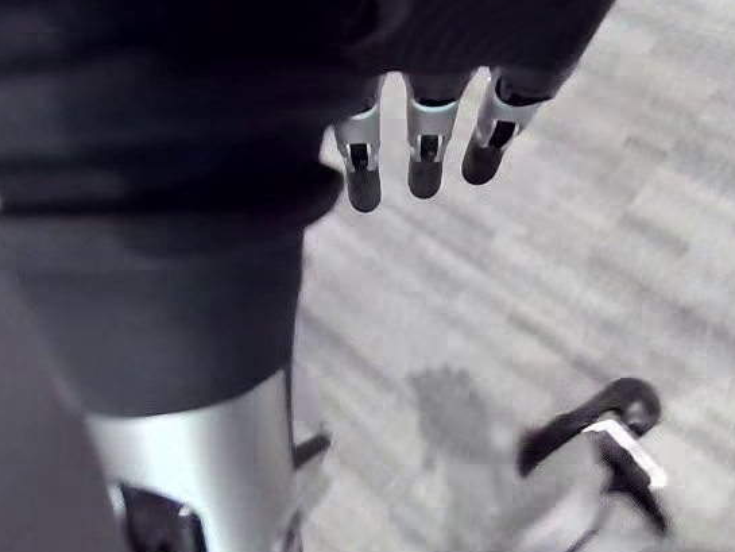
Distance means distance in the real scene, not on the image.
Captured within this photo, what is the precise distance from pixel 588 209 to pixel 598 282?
4.13 inches

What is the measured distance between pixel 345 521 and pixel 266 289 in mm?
656

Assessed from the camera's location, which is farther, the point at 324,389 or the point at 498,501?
the point at 324,389

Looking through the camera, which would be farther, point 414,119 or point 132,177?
point 414,119

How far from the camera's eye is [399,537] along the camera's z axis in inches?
22.54

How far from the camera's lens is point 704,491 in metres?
0.45

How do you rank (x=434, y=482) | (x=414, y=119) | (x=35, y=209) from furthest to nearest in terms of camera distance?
(x=434, y=482) → (x=414, y=119) → (x=35, y=209)

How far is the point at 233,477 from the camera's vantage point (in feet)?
0.28

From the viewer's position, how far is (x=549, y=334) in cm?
55.5

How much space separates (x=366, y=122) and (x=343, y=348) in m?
0.55

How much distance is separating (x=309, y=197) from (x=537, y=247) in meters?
0.59

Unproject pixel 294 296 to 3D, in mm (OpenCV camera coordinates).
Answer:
(-13, 3, 71)

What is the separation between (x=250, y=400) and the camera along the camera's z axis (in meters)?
0.07

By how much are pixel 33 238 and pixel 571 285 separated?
1.984 feet

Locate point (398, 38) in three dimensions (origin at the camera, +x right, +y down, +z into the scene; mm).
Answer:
(4, -30, 51)

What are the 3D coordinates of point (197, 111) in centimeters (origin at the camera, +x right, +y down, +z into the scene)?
(-1.8, -1.7, 4.3)

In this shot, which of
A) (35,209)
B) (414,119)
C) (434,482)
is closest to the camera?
(35,209)

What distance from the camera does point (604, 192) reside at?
0.57 meters

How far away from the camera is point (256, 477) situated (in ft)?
0.29

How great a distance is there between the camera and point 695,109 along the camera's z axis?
1.798 ft

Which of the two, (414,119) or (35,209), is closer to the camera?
(35,209)

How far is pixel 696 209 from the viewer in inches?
20.45

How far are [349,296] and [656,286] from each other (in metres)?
0.43
